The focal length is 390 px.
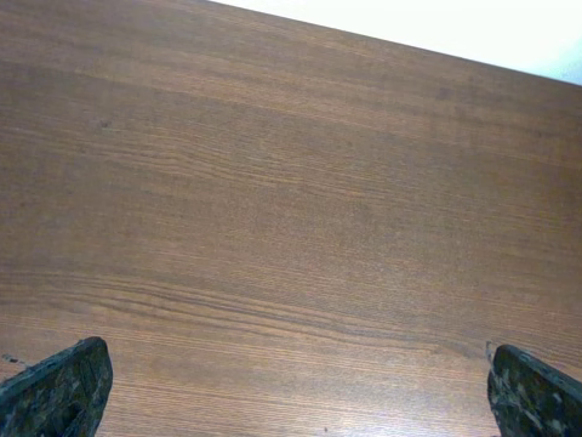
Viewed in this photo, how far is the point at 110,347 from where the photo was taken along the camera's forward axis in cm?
40.8

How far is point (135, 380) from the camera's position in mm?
403

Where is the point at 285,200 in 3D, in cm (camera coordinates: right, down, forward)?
(-0.6, -2.1, 47.7)

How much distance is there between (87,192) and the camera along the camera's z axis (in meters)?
0.446

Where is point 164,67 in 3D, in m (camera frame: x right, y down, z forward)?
(-0.160, -0.191, 0.501)

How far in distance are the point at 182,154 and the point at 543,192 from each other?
0.490 meters

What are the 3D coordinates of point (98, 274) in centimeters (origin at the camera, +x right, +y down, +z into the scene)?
(-20.5, 6.0, 42.5)

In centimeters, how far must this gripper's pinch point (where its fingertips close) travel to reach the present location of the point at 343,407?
37.5

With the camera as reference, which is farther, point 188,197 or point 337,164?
point 337,164

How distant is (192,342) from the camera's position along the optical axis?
42.0 cm

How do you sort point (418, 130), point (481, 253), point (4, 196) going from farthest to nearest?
point (418, 130) → point (481, 253) → point (4, 196)

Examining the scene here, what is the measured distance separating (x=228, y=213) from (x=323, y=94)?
0.680 feet

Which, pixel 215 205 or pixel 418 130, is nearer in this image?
pixel 215 205

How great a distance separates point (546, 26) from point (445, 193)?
0.838 feet

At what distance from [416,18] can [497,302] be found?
0.388 m

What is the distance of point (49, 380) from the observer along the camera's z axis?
0.074m

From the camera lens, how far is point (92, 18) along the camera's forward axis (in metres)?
0.505

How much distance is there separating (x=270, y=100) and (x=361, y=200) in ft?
0.576

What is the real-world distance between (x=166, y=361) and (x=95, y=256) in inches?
5.35

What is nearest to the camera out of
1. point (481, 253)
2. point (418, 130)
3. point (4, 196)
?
point (4, 196)

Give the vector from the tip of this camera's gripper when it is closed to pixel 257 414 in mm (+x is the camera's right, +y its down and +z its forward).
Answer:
(-37, 170, 316)

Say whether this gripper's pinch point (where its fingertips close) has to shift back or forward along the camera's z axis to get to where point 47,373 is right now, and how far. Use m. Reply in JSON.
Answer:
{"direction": "back", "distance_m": 0.019}

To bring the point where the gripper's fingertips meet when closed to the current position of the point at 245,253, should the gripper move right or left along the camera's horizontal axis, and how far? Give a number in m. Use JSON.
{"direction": "left", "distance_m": 0.054}

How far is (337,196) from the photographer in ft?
1.606

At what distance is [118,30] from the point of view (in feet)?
1.658

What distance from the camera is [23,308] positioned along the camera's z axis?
1.332ft

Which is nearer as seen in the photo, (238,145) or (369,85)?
(238,145)
